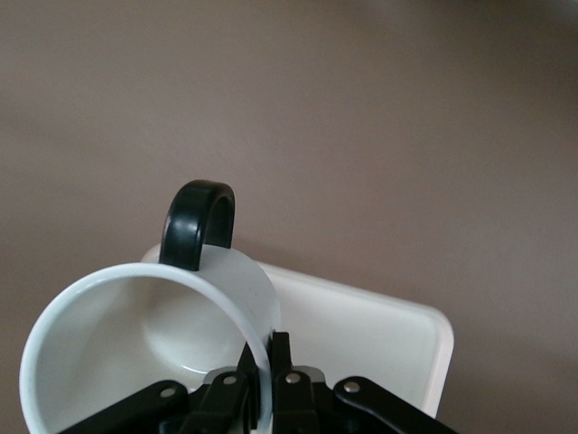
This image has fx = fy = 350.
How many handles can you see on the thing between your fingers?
I can see one handle.

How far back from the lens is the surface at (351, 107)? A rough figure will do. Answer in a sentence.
That's 14 inches.

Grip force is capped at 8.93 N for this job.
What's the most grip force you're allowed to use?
8.93 N

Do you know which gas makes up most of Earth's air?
Nitrogen

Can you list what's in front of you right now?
I can see a white mug with a black handle, a white tray, a plain brownish surface and my black gripper fingers.

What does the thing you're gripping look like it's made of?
Glazed ceramic, by the look of it

